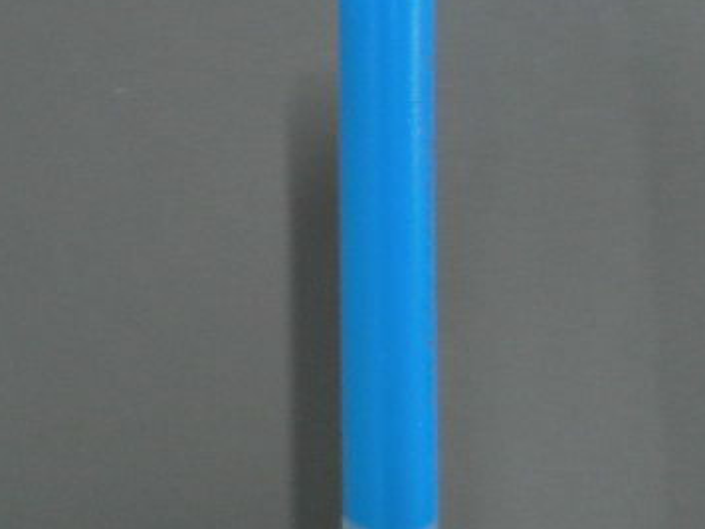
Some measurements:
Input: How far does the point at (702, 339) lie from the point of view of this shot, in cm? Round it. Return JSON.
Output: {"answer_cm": 21}
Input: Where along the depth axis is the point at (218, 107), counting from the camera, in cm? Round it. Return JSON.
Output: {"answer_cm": 20}
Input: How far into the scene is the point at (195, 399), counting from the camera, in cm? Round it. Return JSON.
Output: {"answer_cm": 21}
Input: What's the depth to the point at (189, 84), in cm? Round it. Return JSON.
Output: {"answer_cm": 20}
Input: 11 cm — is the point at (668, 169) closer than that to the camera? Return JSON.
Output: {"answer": false}
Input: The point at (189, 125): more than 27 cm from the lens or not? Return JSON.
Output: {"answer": false}
